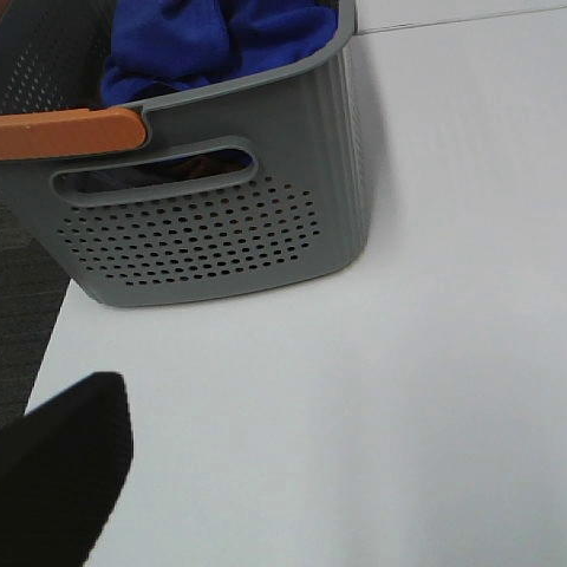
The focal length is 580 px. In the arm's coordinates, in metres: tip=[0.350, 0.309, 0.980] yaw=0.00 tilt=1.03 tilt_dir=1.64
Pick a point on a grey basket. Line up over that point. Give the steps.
Grey basket: at (221, 226)
Spot straight below the gripper: below the picture
Error right in the picture ≈ -0.109 m
Error up in the picture ≈ 0.209 m
Picture right, in the arm's axes = (cos(yaw), sin(yaw)) = (cos(0.00), sin(0.00)) = (1.000, 0.000)
Picture up, in the arm's axes = (-sin(yaw), cos(yaw)) = (0.000, 1.000)
Move = error right · picture right + error up · picture up = -0.109 · (1.000, 0.000) + 0.209 · (0.000, 1.000) = (-0.109, 0.209) m
New position = tip + move = (0.350, 0.309) + (-0.109, 0.209) = (0.241, 0.518) m
Distance to move = √((-0.109)² + 0.209²) = 0.236 m
Lined up to begin with (within 0.02 m)? 0.236 ≥ 0.02, so no
